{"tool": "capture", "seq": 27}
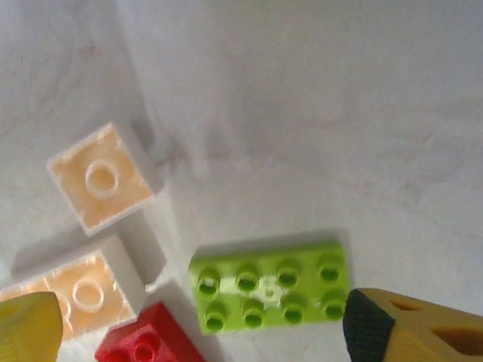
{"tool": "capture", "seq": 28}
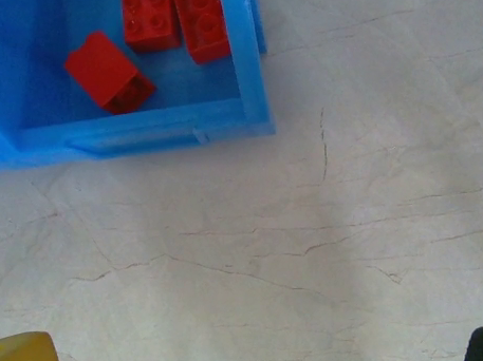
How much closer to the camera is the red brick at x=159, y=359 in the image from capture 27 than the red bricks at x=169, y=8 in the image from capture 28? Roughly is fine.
104 millimetres
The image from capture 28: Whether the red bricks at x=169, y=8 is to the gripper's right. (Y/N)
N
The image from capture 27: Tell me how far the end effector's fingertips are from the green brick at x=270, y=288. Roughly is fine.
approx. 67 millimetres
